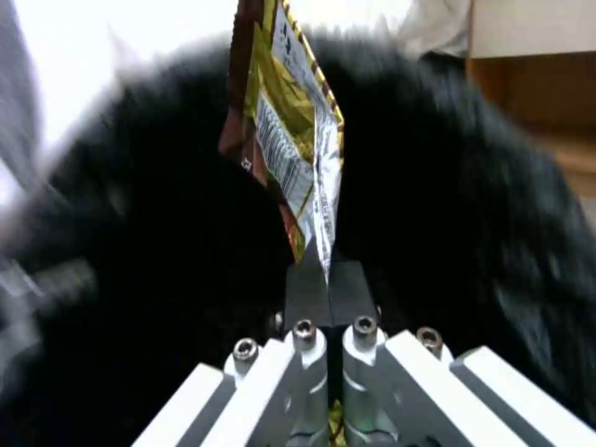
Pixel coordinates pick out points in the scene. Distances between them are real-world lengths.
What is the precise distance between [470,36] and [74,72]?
3.218 ft

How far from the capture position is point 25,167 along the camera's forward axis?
360mm

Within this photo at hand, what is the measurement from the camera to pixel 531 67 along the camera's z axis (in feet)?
3.443

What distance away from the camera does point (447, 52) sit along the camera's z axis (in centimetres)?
91.6

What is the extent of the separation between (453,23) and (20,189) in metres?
0.960

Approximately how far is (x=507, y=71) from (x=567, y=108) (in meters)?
0.203

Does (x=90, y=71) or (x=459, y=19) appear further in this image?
(x=459, y=19)

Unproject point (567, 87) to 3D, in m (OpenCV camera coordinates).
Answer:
(0.876, -0.323, 0.988)

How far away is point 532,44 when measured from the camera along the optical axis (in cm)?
78.7

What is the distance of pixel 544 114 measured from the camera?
105.6 cm

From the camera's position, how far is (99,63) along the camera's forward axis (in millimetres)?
399

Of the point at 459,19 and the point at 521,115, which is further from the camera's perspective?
the point at 521,115

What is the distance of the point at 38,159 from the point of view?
36.7 cm

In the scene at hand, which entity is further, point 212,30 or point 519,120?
point 519,120

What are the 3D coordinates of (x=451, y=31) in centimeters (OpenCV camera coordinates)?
(42.1, -38.8, 83.7)

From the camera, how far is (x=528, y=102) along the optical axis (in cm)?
108.4

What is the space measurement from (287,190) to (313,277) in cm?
4.0

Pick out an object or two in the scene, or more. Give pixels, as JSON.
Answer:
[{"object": "wrapper", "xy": [292, 143]}]
